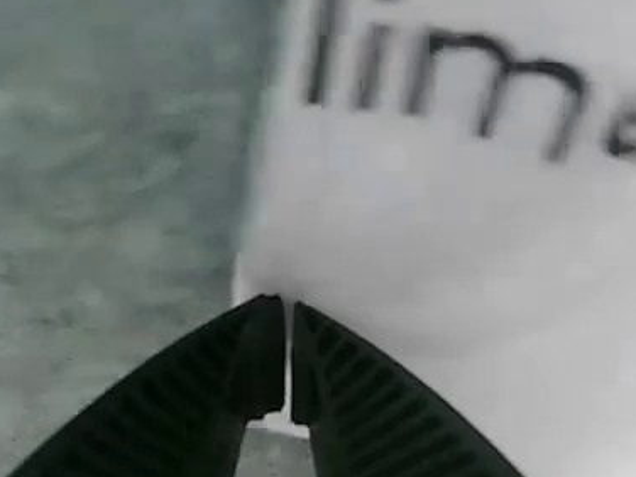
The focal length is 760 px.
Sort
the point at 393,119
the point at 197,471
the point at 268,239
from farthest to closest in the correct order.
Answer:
the point at 268,239 > the point at 393,119 > the point at 197,471

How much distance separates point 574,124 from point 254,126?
0.162 ft

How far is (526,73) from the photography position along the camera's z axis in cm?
10.8

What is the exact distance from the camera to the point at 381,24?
4.19 inches

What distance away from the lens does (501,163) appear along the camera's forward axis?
11.9 cm

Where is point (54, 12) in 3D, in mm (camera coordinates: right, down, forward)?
(-39, -33, 112)

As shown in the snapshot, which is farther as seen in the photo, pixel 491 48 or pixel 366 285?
pixel 366 285

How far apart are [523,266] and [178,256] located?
0.205ft

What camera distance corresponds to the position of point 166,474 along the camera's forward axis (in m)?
0.093

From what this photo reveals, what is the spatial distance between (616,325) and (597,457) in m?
0.032

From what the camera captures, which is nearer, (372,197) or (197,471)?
(197,471)

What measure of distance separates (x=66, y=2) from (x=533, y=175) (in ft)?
0.247

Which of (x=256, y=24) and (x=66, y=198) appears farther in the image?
(x=66, y=198)

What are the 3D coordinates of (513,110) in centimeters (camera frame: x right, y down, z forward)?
(2.9, -1.9, 11.2)

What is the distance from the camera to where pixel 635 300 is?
0.131 m

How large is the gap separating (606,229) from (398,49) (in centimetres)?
4.6

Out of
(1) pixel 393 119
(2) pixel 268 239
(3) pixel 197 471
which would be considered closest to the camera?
(3) pixel 197 471

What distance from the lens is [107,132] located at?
0.126 metres

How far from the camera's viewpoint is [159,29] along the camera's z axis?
0.112 meters

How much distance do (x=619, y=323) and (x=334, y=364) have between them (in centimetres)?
5.4

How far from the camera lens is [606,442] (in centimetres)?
15.0

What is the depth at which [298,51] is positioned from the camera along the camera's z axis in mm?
111

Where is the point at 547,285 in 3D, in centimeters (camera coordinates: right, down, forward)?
(4.0, 0.8, 13.2)
